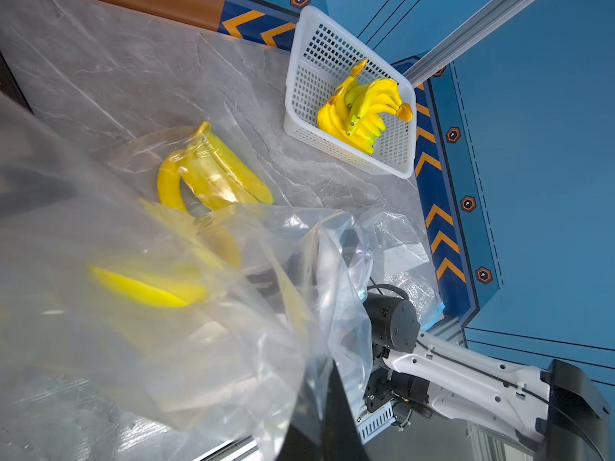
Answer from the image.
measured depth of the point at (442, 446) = 27.0 in
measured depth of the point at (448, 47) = 27.7 in
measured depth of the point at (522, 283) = 25.0 in
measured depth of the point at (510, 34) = 23.5 in
